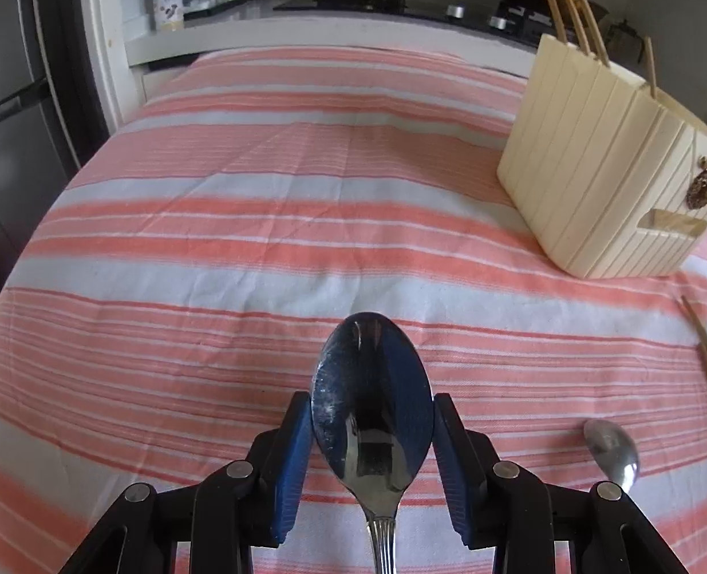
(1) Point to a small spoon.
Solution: (610, 451)
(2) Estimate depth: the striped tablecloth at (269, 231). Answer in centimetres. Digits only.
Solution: 19.4
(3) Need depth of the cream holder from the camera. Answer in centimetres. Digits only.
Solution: 14.4
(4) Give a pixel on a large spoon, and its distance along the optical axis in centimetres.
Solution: (373, 408), 9.9cm
